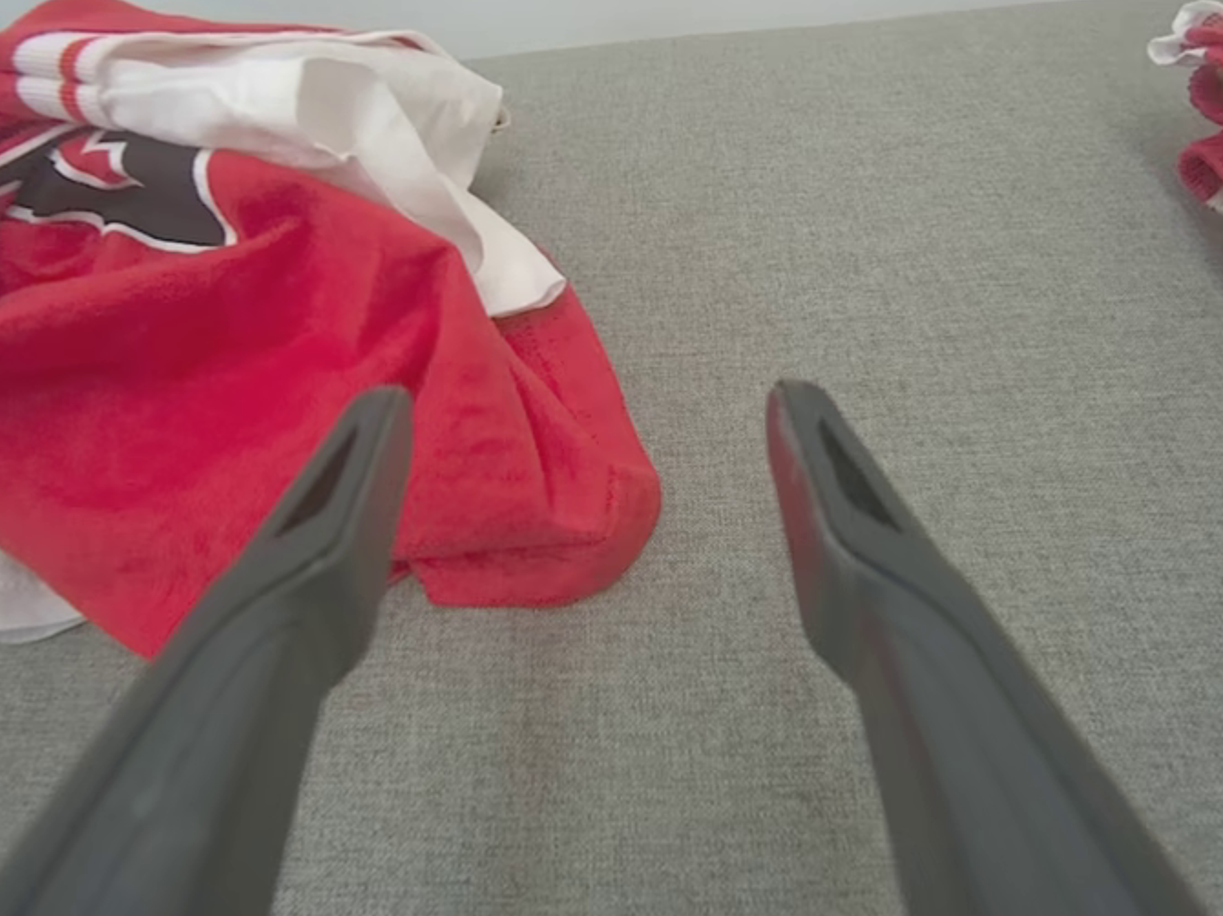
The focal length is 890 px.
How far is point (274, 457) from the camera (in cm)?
18.3
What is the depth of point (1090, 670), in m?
0.175
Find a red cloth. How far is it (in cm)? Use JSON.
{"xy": [86, 367], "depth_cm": 18.2}
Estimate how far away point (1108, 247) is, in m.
0.261
